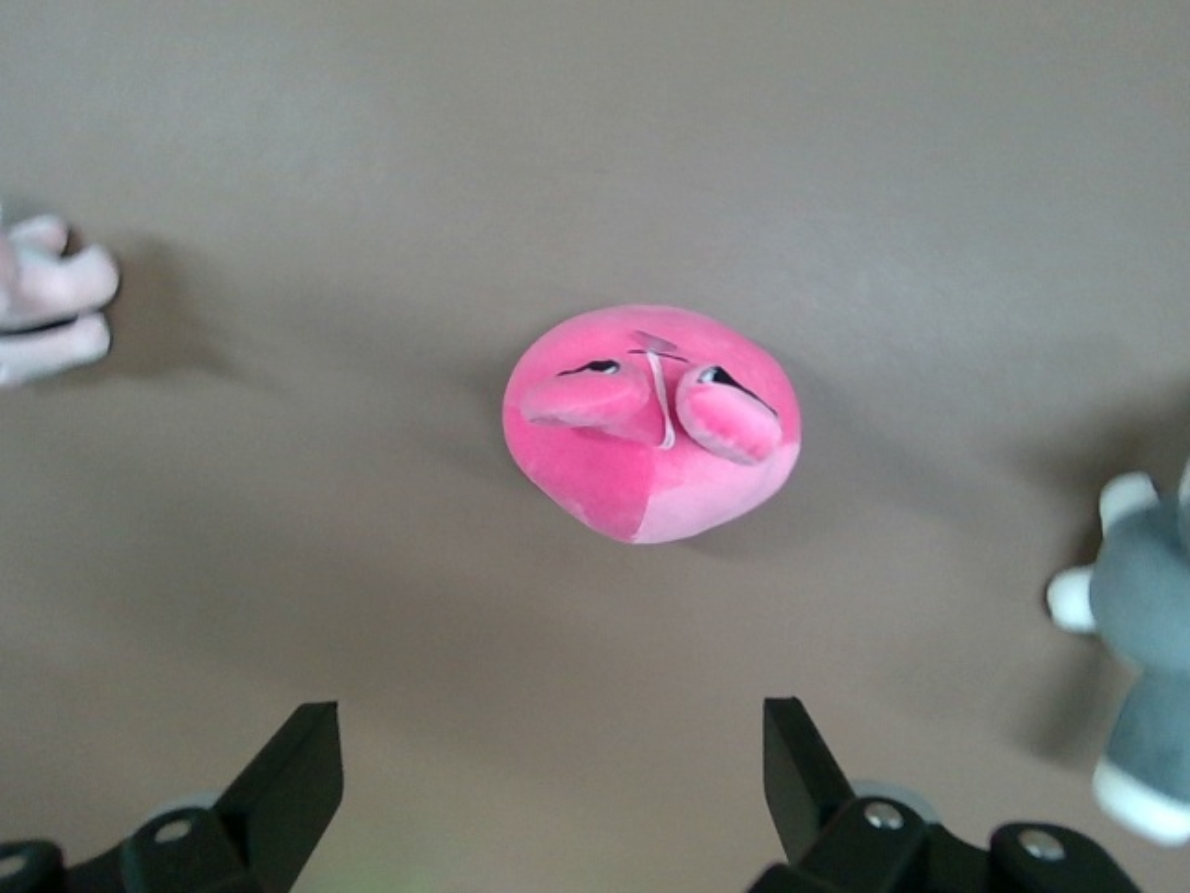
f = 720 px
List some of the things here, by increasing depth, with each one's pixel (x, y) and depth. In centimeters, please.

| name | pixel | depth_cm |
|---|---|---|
| pink plush toy | [642, 423] | 37.8 |
| gray plush toy | [1135, 596] | 43.4 |
| light pink plush toy | [52, 322] | 56.6 |

